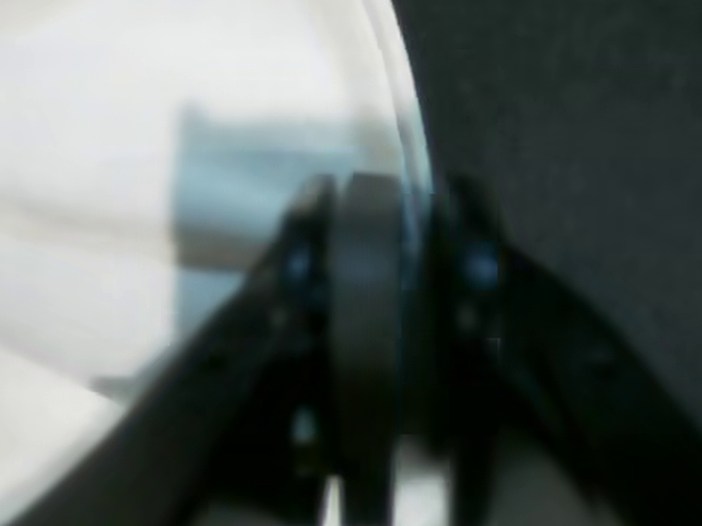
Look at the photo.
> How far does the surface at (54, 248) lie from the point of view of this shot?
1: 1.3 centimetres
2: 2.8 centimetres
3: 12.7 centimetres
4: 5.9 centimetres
3
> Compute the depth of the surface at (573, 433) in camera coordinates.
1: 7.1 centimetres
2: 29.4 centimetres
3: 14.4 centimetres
1
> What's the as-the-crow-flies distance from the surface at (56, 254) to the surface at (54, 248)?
0.1 centimetres
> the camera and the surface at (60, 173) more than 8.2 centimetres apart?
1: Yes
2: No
1
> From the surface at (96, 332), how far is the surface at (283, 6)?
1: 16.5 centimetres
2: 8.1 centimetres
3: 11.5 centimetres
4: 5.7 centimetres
4
